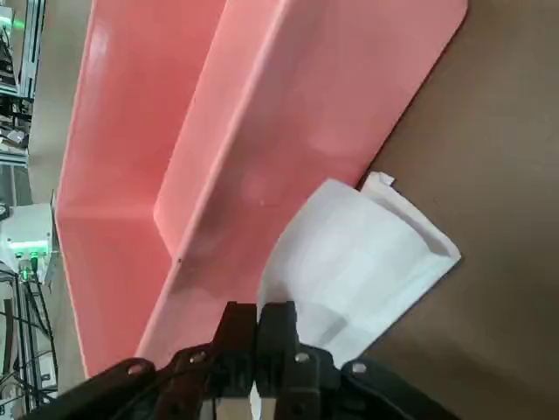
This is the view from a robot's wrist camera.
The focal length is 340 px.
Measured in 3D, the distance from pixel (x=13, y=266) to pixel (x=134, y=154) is 70.3 centimeters.
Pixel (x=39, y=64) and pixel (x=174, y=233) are 122.9 centimeters apart.
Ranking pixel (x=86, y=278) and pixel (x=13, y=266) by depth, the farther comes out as pixel (x=13, y=266).
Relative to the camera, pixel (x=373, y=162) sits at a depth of 19.0 centimeters.
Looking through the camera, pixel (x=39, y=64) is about 118.1 centimeters away.
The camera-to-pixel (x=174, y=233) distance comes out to 36.4 centimeters.
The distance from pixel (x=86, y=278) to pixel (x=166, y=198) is 12.0 centimeters.
